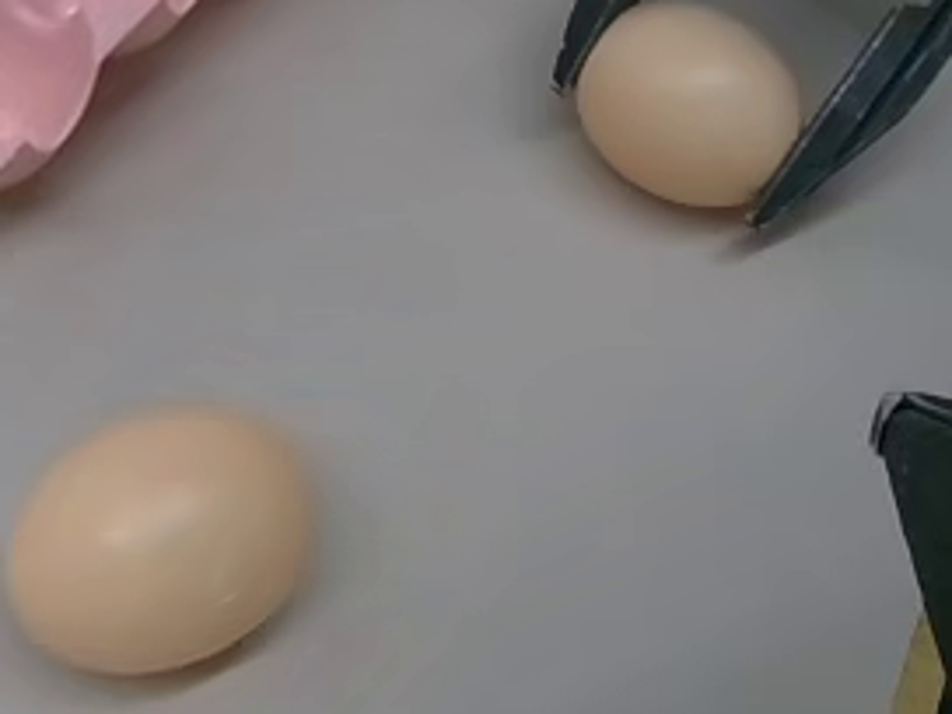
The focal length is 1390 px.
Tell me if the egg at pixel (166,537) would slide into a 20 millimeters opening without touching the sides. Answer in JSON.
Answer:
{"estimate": false}
